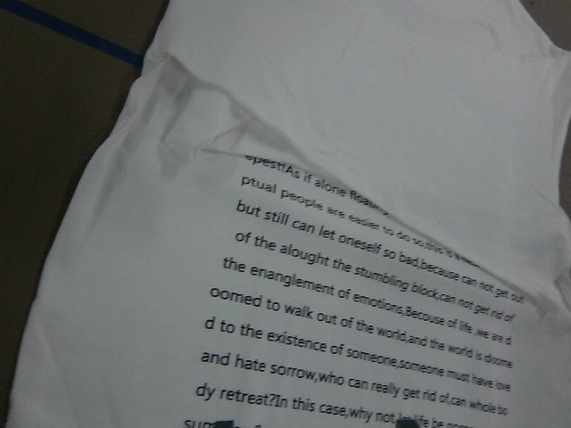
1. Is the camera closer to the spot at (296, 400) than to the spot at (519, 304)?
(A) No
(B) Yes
B
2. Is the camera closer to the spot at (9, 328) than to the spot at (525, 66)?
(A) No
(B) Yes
B
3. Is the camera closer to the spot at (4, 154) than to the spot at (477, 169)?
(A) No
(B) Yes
B
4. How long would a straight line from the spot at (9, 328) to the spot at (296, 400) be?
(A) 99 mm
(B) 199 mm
B
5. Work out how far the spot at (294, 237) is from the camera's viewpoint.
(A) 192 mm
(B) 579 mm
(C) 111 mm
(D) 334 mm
D
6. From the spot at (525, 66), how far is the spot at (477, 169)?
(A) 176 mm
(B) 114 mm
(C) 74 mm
A
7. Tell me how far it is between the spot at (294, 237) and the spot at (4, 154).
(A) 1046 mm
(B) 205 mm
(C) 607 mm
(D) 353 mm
B
